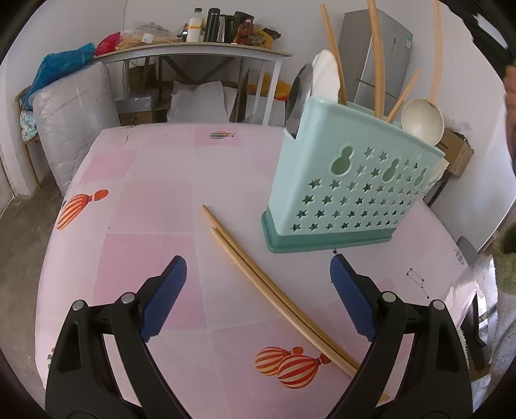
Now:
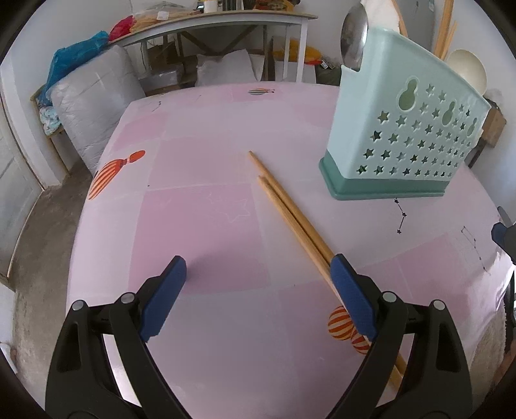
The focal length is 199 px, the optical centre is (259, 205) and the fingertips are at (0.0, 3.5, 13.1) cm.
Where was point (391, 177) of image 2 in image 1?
[328, 231]
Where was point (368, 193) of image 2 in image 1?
[305, 246]
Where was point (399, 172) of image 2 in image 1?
[336, 227]
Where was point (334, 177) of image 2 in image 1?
[272, 232]
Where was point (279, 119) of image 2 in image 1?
[233, 167]
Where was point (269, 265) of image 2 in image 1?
[205, 309]
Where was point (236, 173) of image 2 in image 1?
[186, 224]
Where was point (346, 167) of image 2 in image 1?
[280, 226]
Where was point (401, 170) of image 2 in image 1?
[338, 225]
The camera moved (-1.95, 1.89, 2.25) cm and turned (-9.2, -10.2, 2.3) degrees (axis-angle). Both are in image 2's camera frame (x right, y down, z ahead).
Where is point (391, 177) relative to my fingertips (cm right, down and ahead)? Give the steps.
In image 1: (328, 231)
Lens distortion: too large to triangulate
Depth by eye ≈ 14.7 cm
Right of the camera ≈ 11.8 cm
Down from the camera ≈ -2.5 cm
Offset = (right, down, depth) − fingertips = (11.8, -2.5, 14.7) − (0.0, 3.5, 13.1) = (11.8, -6.0, 1.6) cm
Between the fingers? no
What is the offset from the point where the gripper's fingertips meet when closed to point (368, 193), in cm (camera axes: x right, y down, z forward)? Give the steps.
In image 1: (305, 246)
Lens distortion: too large to triangulate
Depth by eye ≈ 16.2 cm
Right of the camera ≈ 10.0 cm
Down from the camera ≈ -1.1 cm
Offset = (right, down, depth) − fingertips = (10.0, -1.1, 16.2) − (0.0, 3.5, 13.1) = (10.0, -4.6, 3.1) cm
Between the fingers? no
